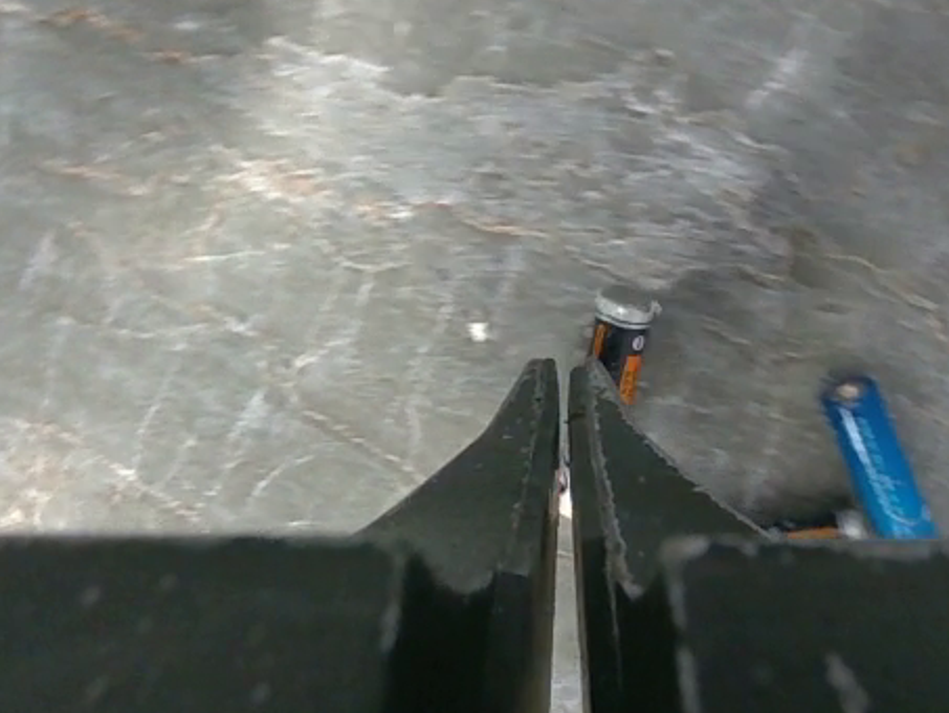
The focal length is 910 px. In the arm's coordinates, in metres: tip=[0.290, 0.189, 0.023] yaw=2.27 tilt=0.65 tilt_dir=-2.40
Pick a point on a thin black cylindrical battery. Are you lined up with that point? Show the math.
Thin black cylindrical battery: pixel (625, 307)
Going straight down, the gripper lands at: (568, 344)
Gap right in the picture ≈ 0.011 m
Gap up in the picture ≈ 0.007 m
Picture right, in the arm's axes = (cos(yaw), sin(yaw)) = (cos(2.27), sin(2.27)) = (-0.644, 0.765)
Picture up, in the arm's axes = (-sin(yaw), cos(yaw)) = (-0.765, -0.644)
Move = gap right * picture right + gap up * picture up = 0.011 * (-0.644, 0.765) + 0.007 * (-0.765, -0.644) = (-0.012, 0.004) m
Goal = tip + move = (0.290, 0.189) + (-0.012, 0.004) = (0.278, 0.193) m
Distance to move = sqrt((-0.012)^2 + 0.004^2) = 0.013 m
Lined up (within 0.02 m)? 0.013 < 0.02, so yes
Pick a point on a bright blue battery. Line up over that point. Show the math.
Bright blue battery: pixel (883, 481)
Going straight down, the gripper lands at: (568, 344)
Gap right in the picture ≈ 0.056 m
Gap up in the picture ≈ -0.021 m
Picture right, in the arm's axes = (cos(yaw), sin(yaw)) = (cos(2.27), sin(2.27)) = (-0.644, 0.765)
Picture up, in the arm's axes = (-sin(yaw), cos(yaw)) = (-0.765, -0.644)
Move = gap right * picture right + gap up * picture up = 0.056 * (-0.644, 0.765) + (-0.021) * (-0.765, -0.644) = (-0.020, 0.056) m
Goal = tip + move = (0.290, 0.189) + (-0.020, 0.056) = (0.270, 0.245) m
Distance to move = sqrt((-0.020)^2 + 0.056^2) = 0.059 m
Lined up before the move (within 0.02 m)? 0.059 >= 0.02, so no
